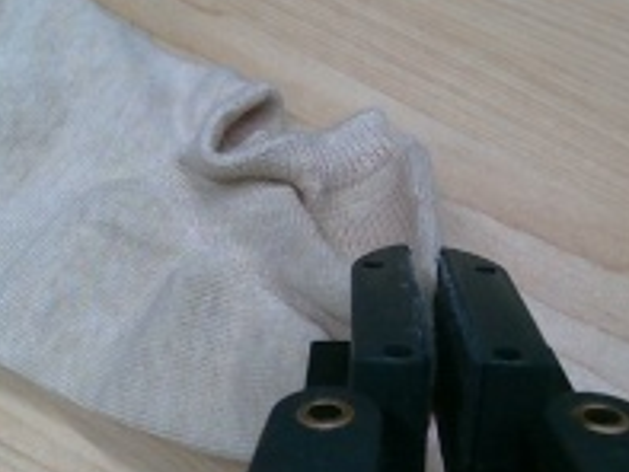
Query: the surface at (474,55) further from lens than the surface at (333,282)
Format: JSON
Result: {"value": true}
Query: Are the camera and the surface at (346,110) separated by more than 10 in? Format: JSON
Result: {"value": false}
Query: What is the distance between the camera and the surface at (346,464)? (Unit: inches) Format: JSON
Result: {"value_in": 2.5}
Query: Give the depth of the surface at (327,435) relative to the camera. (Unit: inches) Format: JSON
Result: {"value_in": 2.6}
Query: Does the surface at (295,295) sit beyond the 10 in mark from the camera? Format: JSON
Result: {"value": false}
